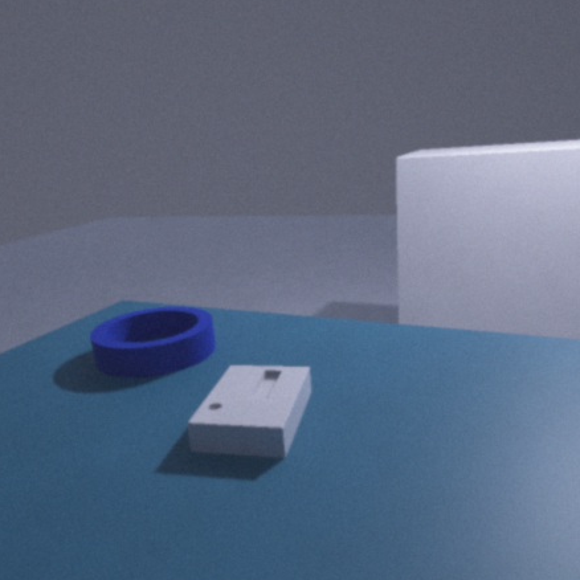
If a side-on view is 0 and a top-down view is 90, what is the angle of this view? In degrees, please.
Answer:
16 degrees.
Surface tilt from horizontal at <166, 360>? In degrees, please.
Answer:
90 degrees.
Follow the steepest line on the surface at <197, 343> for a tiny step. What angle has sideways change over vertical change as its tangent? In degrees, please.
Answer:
0 degrees.
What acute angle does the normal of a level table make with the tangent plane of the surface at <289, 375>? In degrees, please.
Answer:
90 degrees.
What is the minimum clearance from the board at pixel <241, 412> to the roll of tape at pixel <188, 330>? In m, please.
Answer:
0.057 meters.
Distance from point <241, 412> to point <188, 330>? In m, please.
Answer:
0.139 meters.
